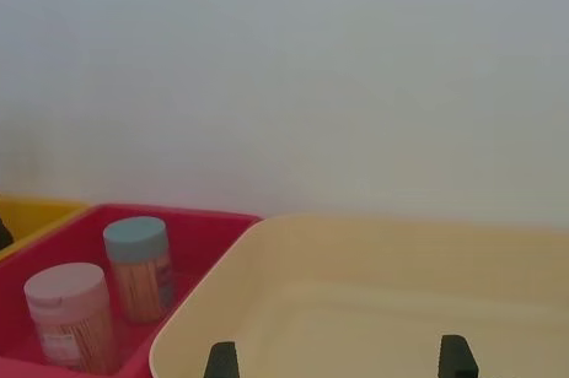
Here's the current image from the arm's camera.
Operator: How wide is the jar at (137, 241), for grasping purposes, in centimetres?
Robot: 4.4 cm
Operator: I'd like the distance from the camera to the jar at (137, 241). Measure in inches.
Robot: 15.0 in
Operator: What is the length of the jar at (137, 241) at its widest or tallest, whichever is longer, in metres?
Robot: 0.090 m
